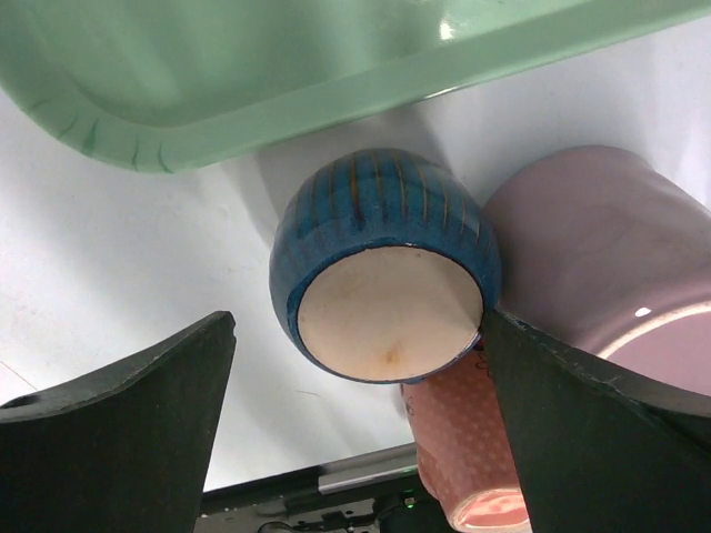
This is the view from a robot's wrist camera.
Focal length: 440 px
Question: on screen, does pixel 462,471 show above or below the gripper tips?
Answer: Pixel 462,471 appears below the gripper tips in the shot.

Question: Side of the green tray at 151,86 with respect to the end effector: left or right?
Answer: Left, judging by the image.

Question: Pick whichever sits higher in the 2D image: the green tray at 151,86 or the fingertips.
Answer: The green tray at 151,86 is higher in the 2D image.

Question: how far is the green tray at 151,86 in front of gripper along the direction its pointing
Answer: 6.7cm from the fingertips.

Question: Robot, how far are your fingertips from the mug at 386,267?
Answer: Something like 2.6cm.

